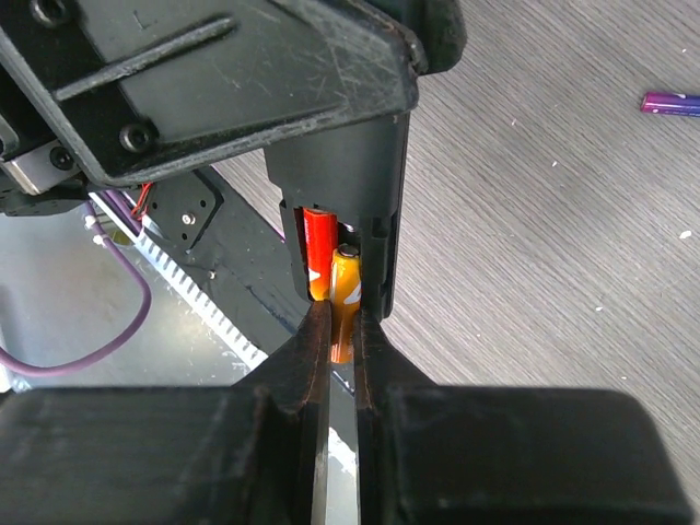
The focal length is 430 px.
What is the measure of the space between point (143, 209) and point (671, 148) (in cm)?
39.2

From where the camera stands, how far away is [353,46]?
7.3 centimetres

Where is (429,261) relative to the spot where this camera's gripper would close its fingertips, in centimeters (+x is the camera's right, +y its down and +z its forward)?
(5.7, -1.8, 15.2)

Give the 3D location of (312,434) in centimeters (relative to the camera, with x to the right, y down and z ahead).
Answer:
(-0.7, 3.0, 7.4)

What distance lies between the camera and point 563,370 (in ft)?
0.94

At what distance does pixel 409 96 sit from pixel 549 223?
218mm

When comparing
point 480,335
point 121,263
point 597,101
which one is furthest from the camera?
point 121,263

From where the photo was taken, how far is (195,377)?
43.6 centimetres

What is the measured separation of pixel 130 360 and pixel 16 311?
198 millimetres

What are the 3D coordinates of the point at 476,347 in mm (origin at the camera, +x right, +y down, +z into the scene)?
(89, 61, 306)

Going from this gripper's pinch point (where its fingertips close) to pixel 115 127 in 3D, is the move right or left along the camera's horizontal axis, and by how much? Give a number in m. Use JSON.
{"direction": "left", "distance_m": 0.055}

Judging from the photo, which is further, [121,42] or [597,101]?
[597,101]

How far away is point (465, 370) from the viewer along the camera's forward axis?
1.034 feet

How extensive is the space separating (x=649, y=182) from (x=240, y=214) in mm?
283

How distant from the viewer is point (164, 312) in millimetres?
427

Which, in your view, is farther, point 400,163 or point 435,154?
point 435,154

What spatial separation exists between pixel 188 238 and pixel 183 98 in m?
0.30

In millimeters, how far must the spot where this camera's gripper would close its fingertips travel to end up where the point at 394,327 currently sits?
186

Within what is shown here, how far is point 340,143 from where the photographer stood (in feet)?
0.32

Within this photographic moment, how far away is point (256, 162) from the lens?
335mm

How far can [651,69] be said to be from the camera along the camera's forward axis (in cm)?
22.0

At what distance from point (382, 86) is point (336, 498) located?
0.42 metres

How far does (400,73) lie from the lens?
72 mm

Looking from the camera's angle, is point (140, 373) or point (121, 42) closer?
point (121, 42)

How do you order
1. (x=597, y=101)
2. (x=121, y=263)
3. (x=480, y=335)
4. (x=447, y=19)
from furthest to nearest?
(x=121, y=263), (x=480, y=335), (x=597, y=101), (x=447, y=19)

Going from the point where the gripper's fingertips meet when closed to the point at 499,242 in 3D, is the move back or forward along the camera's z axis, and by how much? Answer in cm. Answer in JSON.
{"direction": "forward", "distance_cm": 12.8}

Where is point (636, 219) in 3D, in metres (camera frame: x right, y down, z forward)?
(0.162, -0.024, 0.242)
